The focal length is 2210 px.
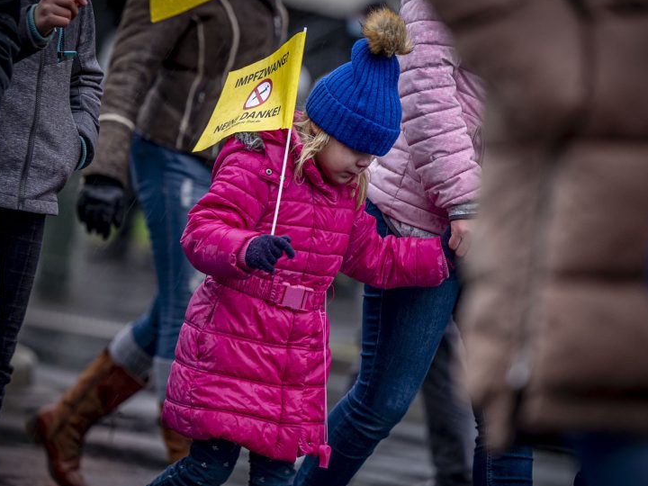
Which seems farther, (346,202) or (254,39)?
(254,39)

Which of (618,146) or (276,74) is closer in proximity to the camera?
(618,146)

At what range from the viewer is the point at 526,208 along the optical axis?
12.4ft

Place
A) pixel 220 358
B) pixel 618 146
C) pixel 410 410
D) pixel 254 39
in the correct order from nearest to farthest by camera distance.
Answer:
1. pixel 618 146
2. pixel 220 358
3. pixel 254 39
4. pixel 410 410

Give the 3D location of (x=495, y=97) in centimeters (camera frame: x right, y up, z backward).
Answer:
(30, 26, -390)

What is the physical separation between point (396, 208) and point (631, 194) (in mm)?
3558

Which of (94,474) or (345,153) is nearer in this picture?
(345,153)

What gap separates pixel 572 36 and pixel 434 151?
3.15m

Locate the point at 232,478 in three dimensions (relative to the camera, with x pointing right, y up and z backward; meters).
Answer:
(-0.44, -1.13, -10.59)

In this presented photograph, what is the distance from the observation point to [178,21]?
28.0 ft

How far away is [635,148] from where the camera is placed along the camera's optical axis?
3634 mm

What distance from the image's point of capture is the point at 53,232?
24081 millimetres

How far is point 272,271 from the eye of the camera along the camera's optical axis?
5.88 metres

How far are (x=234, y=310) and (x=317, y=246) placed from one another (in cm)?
34

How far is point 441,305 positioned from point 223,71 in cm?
201

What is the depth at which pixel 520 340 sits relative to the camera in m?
3.75

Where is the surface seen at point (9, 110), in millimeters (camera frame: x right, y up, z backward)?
(-928, 392, -6513)

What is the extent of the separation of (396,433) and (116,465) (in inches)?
203

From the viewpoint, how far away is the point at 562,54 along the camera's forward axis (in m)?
3.62

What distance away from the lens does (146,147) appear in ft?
28.4

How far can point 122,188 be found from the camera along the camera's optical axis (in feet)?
27.3

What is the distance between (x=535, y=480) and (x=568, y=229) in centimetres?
894

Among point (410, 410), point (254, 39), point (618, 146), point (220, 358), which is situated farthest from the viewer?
point (410, 410)
